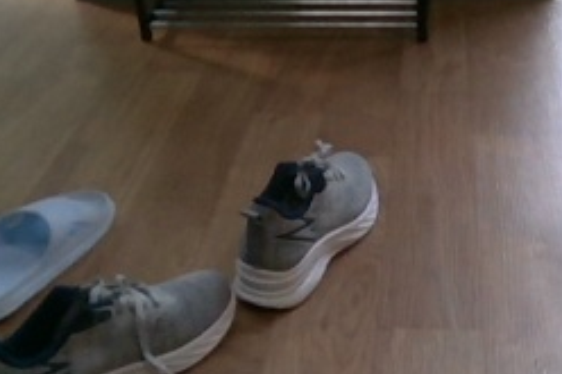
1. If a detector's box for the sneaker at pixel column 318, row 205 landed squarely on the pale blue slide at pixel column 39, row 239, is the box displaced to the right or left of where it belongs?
left
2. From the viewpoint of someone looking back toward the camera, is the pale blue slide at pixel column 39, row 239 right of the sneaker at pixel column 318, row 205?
yes
